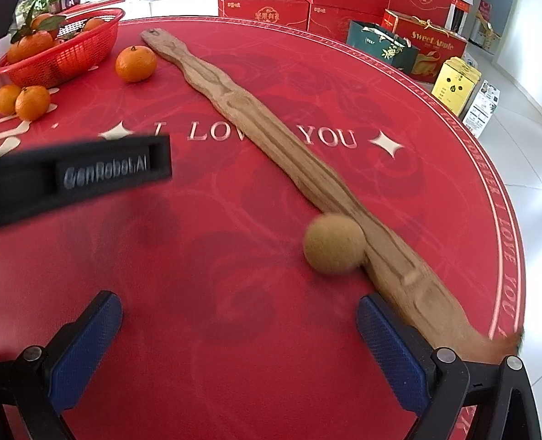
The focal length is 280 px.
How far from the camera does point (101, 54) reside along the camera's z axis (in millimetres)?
222

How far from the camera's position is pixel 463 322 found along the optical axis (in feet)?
0.36

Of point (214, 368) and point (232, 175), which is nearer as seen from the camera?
point (214, 368)

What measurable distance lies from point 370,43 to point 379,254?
1172mm

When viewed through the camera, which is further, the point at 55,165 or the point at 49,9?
the point at 49,9

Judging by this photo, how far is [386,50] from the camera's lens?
0.91 meters

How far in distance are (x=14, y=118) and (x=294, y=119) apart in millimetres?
273

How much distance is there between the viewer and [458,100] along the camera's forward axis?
0.96 m

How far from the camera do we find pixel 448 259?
13.7 cm

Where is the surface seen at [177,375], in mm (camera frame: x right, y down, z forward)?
(-35, 62, 95)

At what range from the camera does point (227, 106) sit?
180 mm

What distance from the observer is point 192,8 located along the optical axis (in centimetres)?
113.8

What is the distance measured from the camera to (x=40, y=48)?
17.5cm

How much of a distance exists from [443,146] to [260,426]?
0.758 feet

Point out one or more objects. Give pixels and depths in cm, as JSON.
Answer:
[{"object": "long wooden stick", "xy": [281, 139], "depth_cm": 16.7}]

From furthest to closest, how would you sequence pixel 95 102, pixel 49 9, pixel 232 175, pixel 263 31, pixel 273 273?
1. pixel 49 9
2. pixel 263 31
3. pixel 95 102
4. pixel 232 175
5. pixel 273 273

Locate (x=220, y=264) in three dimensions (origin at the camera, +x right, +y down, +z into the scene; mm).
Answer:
(-22, 20, 124)

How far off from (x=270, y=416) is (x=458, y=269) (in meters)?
0.12
